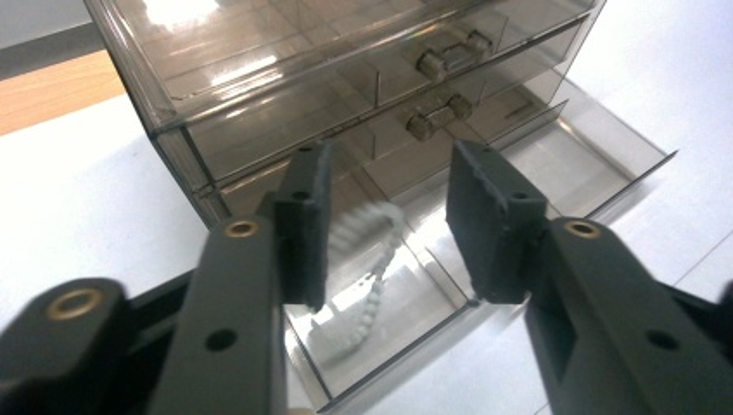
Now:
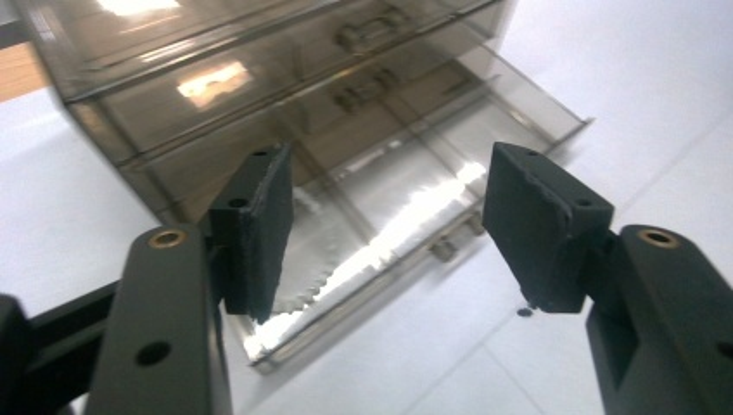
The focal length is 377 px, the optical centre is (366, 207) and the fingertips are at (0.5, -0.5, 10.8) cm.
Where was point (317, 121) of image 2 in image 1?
[383, 147]
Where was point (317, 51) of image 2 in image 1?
[395, 77]
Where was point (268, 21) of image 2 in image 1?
[352, 49]
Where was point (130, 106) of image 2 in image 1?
[210, 135]
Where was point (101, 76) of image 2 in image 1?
[186, 105]
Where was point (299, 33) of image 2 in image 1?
[380, 60]
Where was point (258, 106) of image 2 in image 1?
[330, 133]
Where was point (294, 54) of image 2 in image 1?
[372, 81]
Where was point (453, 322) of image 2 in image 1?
[524, 369]
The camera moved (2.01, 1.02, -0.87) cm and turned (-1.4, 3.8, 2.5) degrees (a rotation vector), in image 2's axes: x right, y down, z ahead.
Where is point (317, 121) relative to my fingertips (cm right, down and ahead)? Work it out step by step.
Same point in image 1: (383, 147)
Lens distortion: small
With the camera's turn undone = (383, 147) rotated by (1.4, -3.8, -2.5) degrees = (355, 137)
Disparity in x = 355 - 317 = 38 px
Pixels from centre = 355 - 366 = -11 px
Depth = (focal length * move right - pixels from centre * move ahead) / disparity = (377 * 2.01 - (-11) * (-0.87)) / 38 = (757.77 - 9.57) / 38 = 748.2 / 38 = 19.7 cm
Right of the camera = (x - centre x) * depth / focal length = (317 - 366) * 19.7 / 377 = -2.6 cm
Down from the camera = (y - centre y) * depth / focal length = (121 - 207) * 19.7 / 377 = -4.5 cm
Offset = (right, down, depth) - fingertips = (-2.6, -4.5, 19.7) - (0.5, -0.5, 10.8) = (-3.1, -4.0, 8.9) cm
Is that point where the fingertips would close? no
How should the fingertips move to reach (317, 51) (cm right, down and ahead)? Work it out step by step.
Same point in image 1: (395, 77)
Lens distortion: small
With the camera's turn undone = (395, 77) rotated by (1.4, -3.8, -2.5) degrees = (364, 66)
Disparity in x = 364 - 317 = 47 px
Pixels from centre = 364 - 366 = -2 px
Depth = (focal length * move right - pixels from centre * move ahead) / disparity = (377 * 2.01 - (-2) * (-0.87)) / 47 = (757.77 - 1.74) / 47 = 756.03 / 47 = 16.1 cm
Right of the camera = (x - centre x) * depth / focal length = (317 - 366) * 16.1 / 377 = -2.1 cm
Down from the camera = (y - centre y) * depth / focal length = (51 - 207) * 16.1 / 377 = -6.7 cm
Offset = (right, down, depth) - fingertips = (-2.1, -6.7, 16.1) - (0.5, -0.5, 10.8) = (-2.6, -6.2, 5.3) cm
Is that point where the fingertips would close? no
